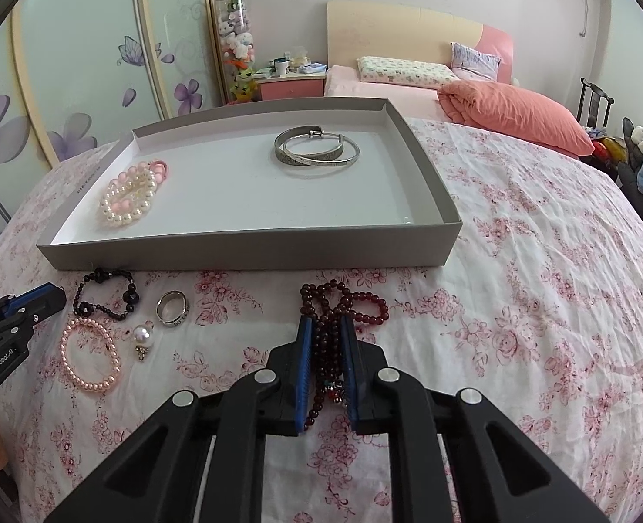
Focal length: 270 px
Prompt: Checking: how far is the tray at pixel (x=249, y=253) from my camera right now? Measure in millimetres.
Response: Close to 136 millimetres.

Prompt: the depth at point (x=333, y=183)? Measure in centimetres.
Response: Close to 20.0 centimetres.

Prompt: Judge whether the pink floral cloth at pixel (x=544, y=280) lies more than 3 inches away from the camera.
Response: yes

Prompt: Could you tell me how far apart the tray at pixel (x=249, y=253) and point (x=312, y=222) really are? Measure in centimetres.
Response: Somewhere around 5.4 centimetres.

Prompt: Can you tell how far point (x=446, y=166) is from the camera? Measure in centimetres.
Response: The depth is 22.1 centimetres.

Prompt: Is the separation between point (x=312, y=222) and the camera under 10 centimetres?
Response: no

